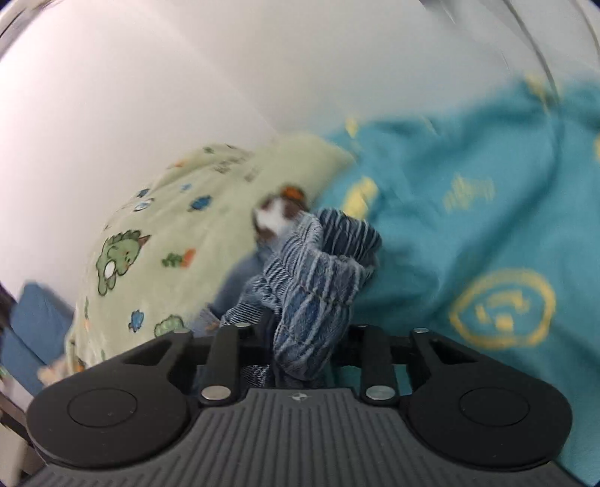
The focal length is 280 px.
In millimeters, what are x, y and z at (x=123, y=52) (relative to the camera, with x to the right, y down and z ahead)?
(-724, -784, 760)

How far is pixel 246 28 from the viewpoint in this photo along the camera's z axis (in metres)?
0.55

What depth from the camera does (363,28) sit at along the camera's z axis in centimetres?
34.4

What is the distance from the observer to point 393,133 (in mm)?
437

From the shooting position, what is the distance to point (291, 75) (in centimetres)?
63.4

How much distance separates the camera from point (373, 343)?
81 millimetres

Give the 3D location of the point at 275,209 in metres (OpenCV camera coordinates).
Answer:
(-0.036, -0.049, 0.387)

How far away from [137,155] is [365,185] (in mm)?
967

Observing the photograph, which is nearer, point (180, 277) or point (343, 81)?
point (180, 277)

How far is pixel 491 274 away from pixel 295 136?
0.40 metres

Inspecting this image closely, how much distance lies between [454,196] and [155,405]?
24.6 cm

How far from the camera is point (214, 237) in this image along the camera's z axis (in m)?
0.43

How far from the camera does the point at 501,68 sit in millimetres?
225

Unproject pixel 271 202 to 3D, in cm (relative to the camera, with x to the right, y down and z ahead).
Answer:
(-4.2, -6.0, 39.3)

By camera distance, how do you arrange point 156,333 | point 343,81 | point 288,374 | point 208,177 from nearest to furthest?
point 288,374 < point 156,333 < point 343,81 < point 208,177

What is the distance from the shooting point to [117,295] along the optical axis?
497 millimetres

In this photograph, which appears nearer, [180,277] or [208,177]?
[180,277]

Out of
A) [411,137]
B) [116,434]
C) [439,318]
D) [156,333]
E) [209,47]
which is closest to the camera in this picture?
[116,434]

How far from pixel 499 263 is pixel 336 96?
1.837 ft

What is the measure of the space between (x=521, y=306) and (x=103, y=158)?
1.23 metres

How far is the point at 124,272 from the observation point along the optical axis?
514 millimetres

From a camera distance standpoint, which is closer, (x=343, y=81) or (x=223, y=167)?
(x=343, y=81)

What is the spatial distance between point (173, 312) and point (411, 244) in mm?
380
